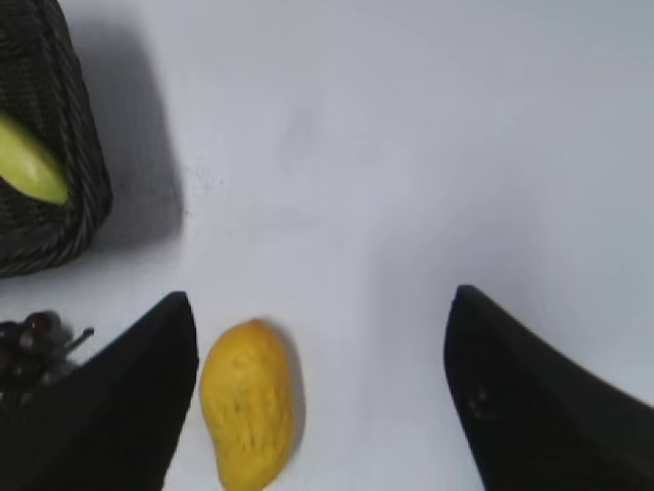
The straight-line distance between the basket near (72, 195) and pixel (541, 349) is 26.3 cm.
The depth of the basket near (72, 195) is 27.8 cm.
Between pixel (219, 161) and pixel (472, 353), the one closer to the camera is pixel (472, 353).
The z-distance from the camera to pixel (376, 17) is 37.2 cm.
